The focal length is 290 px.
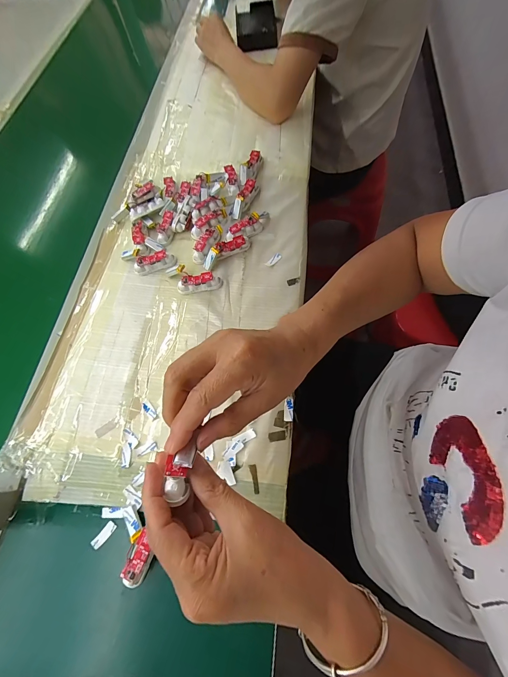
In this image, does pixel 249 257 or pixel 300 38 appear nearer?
pixel 249 257

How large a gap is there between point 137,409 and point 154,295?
0.16m

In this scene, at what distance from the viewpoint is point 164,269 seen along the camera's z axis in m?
0.44

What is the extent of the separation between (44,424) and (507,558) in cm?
46.0

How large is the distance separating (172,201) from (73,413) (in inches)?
13.65

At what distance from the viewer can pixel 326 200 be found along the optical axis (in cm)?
86.6

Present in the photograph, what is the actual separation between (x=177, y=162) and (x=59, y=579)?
2.023 ft

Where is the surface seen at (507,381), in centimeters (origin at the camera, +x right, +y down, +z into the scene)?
(18.7, 3.2, 21.4)

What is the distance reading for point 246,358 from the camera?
0.662 feet

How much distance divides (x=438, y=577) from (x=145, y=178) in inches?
27.37

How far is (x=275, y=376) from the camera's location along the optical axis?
0.22 metres

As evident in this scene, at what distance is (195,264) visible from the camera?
0.44m

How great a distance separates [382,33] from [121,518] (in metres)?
0.87

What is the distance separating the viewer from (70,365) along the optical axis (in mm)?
383

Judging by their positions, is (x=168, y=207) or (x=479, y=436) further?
(x=168, y=207)

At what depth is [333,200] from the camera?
87.1cm

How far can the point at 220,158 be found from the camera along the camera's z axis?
51.9 centimetres

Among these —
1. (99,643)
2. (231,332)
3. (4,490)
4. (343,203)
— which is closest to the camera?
(231,332)

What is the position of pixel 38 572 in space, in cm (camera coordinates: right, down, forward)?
(-22.5, 24.4, 30.2)

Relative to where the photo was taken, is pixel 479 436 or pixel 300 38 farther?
pixel 300 38

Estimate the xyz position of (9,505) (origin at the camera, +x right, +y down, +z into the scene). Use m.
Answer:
(-0.269, 0.184, 0.318)

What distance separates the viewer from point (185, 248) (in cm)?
45.1

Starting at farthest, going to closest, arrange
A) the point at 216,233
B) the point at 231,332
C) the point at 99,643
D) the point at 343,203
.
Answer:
the point at 343,203, the point at 216,233, the point at 99,643, the point at 231,332
